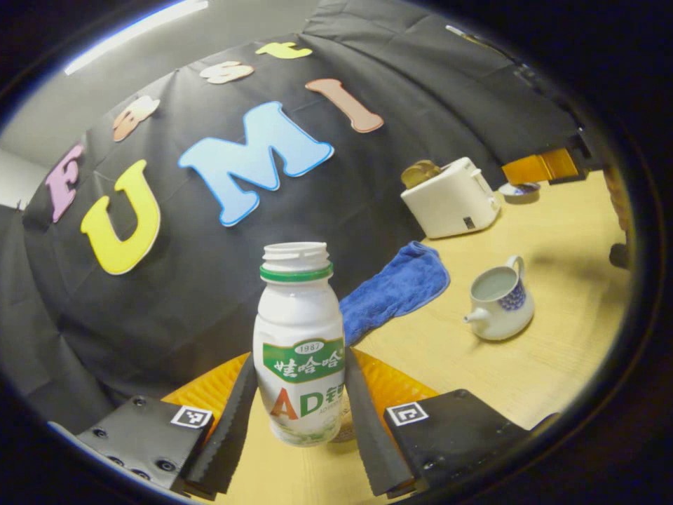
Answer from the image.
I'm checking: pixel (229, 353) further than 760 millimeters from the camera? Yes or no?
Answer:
No
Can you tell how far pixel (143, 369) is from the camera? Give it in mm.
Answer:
About 385 millimeters
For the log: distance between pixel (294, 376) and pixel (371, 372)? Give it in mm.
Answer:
About 43 millimeters
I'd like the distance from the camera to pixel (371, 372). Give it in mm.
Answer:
About 107 millimeters
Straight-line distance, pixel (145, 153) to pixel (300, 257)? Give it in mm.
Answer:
About 726 millimeters
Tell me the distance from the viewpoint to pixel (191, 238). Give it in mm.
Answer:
About 466 millimeters
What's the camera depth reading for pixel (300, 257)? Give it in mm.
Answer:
About 102 millimeters
